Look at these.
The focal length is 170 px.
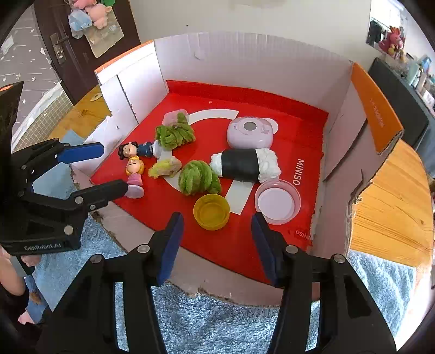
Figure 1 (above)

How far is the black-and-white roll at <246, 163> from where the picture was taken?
approximately 153 mm

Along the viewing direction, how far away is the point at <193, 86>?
approximately 235 mm

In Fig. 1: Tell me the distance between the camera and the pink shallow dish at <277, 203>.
approximately 138 mm

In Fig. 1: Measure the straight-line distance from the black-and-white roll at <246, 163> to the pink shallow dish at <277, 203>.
approximately 46 mm

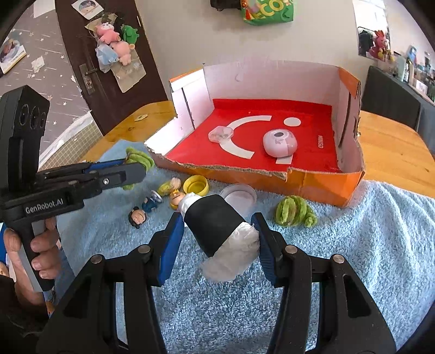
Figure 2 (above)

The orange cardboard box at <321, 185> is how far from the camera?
approximately 128 mm

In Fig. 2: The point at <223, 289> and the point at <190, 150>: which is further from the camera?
the point at <190, 150>

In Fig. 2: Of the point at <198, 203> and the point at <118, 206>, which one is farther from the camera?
the point at <118, 206>

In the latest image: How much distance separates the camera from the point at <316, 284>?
approximately 100 mm

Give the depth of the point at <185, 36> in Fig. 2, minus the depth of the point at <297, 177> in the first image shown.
876 mm

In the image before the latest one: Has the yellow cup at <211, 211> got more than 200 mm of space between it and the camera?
no

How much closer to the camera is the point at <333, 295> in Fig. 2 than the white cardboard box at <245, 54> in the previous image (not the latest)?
125 mm

